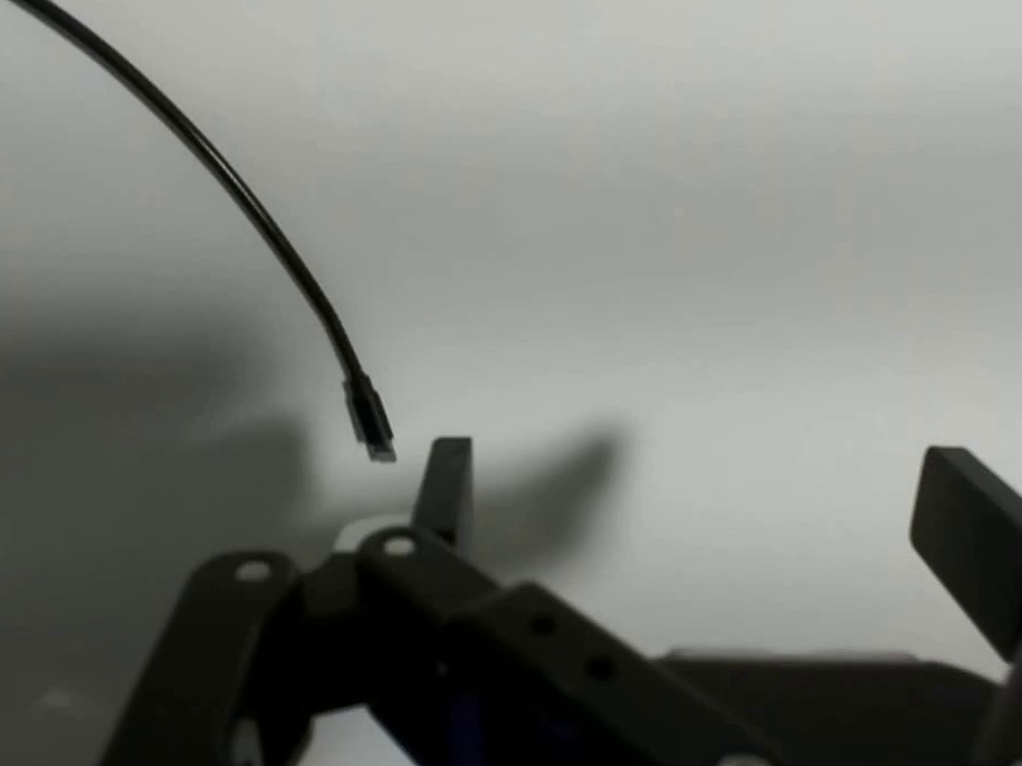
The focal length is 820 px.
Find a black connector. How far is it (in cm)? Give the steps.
Position in the image: (363, 400)
Opposite edges: (355, 377), (383, 461)
Size in the image = sqrt((383 - 355)^2 + (461 - 377)^2) = 89 px
True size: about 2.6 cm
Distance = focal length * true size / size in the image = 820 * 2.6 / 89 = 24.0 cm
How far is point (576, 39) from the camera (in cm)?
20.4
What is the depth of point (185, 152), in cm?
20.2
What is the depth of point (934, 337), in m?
0.251
